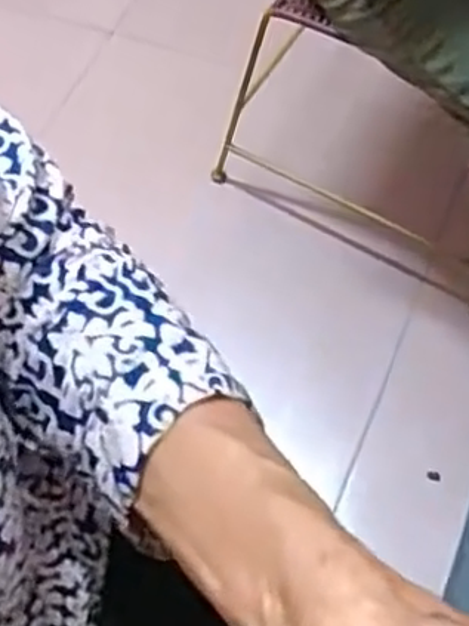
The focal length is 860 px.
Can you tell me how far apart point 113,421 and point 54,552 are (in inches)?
5.01

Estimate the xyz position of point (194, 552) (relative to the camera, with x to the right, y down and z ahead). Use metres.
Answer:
(-0.013, 0.067, 0.267)

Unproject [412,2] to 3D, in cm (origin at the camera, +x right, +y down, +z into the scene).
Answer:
(16.1, -28.0, 75.4)

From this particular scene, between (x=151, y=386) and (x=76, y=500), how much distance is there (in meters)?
0.133

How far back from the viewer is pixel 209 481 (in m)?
0.262

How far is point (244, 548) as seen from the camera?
0.250 meters

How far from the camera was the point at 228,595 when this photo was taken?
0.836ft

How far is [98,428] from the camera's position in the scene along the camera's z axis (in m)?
0.296

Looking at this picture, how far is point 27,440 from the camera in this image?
341 mm

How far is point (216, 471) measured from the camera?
0.859 ft

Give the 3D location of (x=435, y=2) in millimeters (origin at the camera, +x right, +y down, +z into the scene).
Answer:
(181, -277, 747)

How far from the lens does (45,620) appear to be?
0.385 meters

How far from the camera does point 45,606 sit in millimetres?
387

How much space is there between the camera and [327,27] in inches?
34.70
